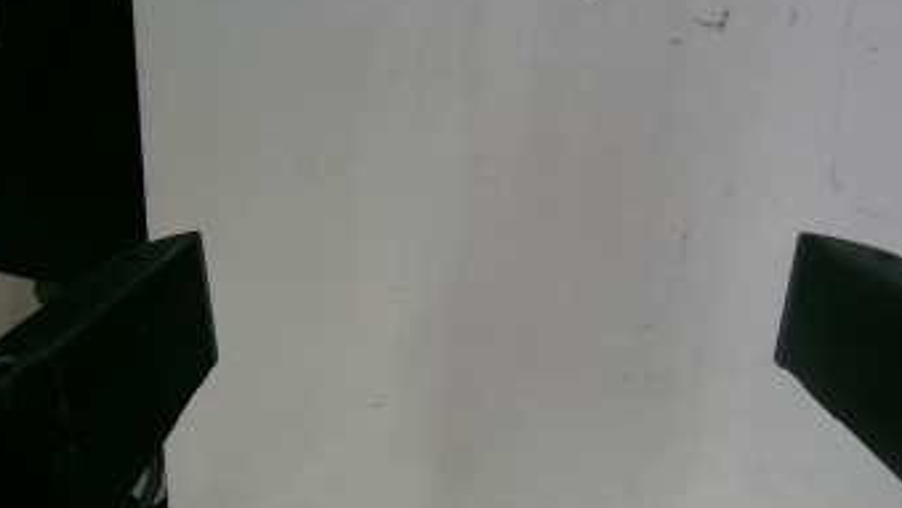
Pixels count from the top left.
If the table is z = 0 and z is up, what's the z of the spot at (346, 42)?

0.000 m

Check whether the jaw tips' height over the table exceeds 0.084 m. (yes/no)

yes

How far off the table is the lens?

0.247 m

